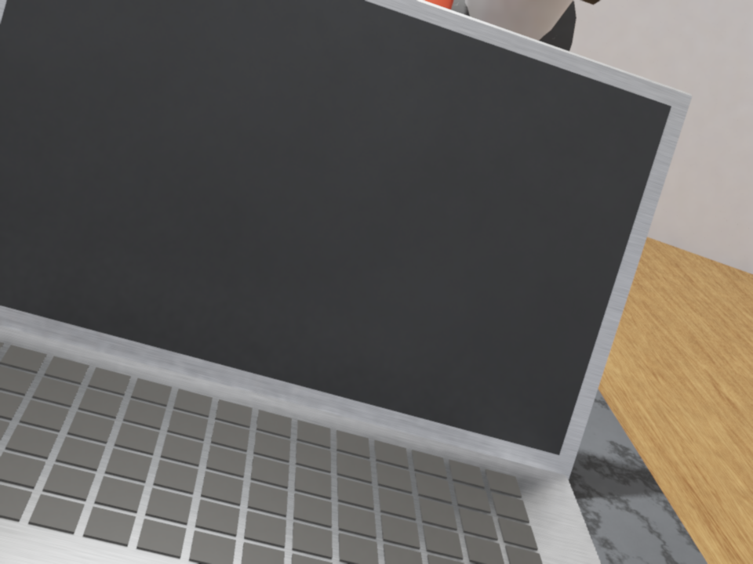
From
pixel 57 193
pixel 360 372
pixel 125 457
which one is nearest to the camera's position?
pixel 125 457

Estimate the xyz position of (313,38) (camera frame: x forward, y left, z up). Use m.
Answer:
(0.452, 0.029, 0.113)

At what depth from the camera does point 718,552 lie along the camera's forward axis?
1.997 meters

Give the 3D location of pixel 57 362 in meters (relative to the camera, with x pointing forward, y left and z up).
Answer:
(0.433, 0.142, -0.036)

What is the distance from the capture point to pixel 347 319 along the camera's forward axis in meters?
0.469

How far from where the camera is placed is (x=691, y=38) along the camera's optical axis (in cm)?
387.1

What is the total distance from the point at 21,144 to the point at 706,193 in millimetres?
3984

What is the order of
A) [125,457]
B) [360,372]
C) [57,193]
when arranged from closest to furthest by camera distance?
[125,457] < [57,193] < [360,372]

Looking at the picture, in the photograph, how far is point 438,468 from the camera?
18.08 inches

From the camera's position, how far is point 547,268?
0.481 metres

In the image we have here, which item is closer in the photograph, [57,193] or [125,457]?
[125,457]

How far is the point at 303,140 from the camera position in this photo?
45.6 cm

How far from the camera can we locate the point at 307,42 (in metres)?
0.452

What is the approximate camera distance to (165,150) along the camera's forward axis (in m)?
0.447

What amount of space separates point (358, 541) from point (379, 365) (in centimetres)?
10.6

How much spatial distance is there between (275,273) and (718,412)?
245.1cm

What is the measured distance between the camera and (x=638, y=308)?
3260 mm

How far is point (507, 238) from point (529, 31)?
0.899 ft

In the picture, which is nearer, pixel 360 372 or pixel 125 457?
pixel 125 457

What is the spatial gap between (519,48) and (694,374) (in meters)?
2.593

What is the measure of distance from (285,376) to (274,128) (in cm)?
11.8

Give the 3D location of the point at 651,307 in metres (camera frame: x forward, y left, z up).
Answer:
(3.316, -0.937, -0.087)
